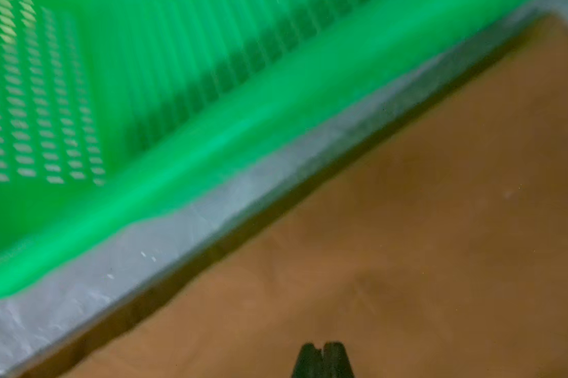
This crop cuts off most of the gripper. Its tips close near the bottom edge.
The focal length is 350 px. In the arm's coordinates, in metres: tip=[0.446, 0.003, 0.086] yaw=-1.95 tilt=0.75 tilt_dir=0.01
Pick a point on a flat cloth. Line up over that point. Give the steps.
Flat cloth: at (451, 281)
Spot straight below the gripper: (369, 311)
Offset right in the image ≈ 0.039 m
Offset up in the image ≈ 0.016 m
Image right, in the arm's axes = (cos(yaw), sin(yaw)) = (cos(-1.95), sin(-1.95)) = (-0.370, -0.929)
Image up, in the arm's axes = (-sin(yaw), cos(yaw)) = (0.929, -0.370)
Move = offset right * image right + offset up * image up = 0.039 * (-0.370, -0.929) + 0.016 * (0.929, -0.370) = (0.000, -0.042) m
Goal = tip + move = (0.446, 0.003) + (0.000, -0.042) = (0.446, -0.039) m
Distance to move = sqrt(0.000^2 + (-0.042)^2) = 0.042 m
Already lined up (within 0.02 m)? 0.042 >= 0.02, so no
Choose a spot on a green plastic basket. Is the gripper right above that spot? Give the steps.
Green plastic basket: at (186, 68)
Spot straight below the gripper: (369, 311)
Offset right in the image ≈ -0.115 m
Offset up in the image ≈ 0.134 m
Image right, in the arm's axes = (cos(yaw), sin(yaw)) = (cos(-1.95), sin(-1.95)) = (-0.370, -0.929)
Image up, in the arm's axes = (-sin(yaw), cos(yaw)) = (0.929, -0.370)
Move = offset right * image right + offset up * image up = -0.115 * (-0.370, -0.929) + 0.134 * (0.929, -0.370) = (0.167, 0.057) m
Goal = tip + move = (0.446, 0.003) + (0.167, 0.057) = (0.613, 0.060) m
Distance to move = sqrt(0.167^2 + 0.057^2) = 0.176 m
Lined up (within 0.02 m)? 0.176 >= 0.02, so no
